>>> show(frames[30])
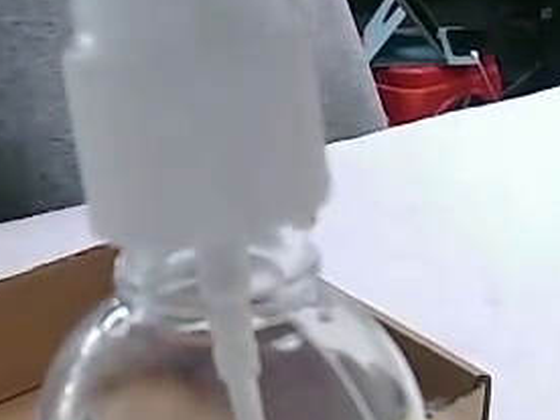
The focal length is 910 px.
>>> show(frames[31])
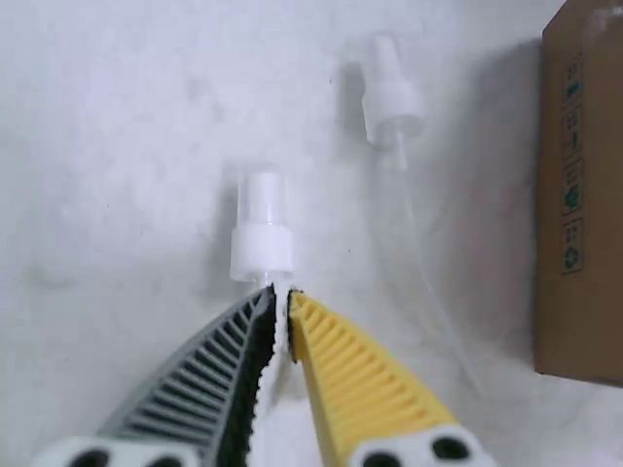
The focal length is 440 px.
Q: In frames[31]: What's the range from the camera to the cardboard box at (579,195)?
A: About 15.3 centimetres
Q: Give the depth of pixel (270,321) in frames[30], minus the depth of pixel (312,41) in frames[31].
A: -7.2 centimetres
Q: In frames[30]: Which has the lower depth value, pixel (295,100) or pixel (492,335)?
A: Pixel (295,100)
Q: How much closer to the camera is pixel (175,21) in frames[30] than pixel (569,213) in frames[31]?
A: 4.7 centimetres
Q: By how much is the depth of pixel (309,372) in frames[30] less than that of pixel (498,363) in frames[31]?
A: 3.8 centimetres
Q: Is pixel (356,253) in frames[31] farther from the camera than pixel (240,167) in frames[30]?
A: Yes
